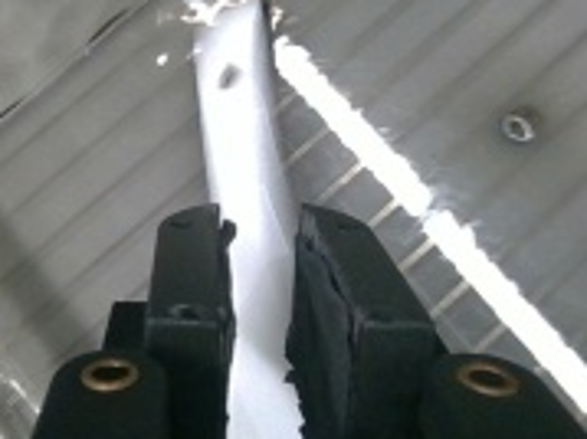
| camera range to pixel x=132, y=211 | 146 millimetres |
| camera range to the white plastic utensil at x=247, y=126 | 128 millimetres |
| camera range to pixel x=368, y=21 | 154 millimetres |
| camera range to pixel x=237, y=63 | 139 millimetres |
| camera range to pixel x=447, y=27 | 154 millimetres |
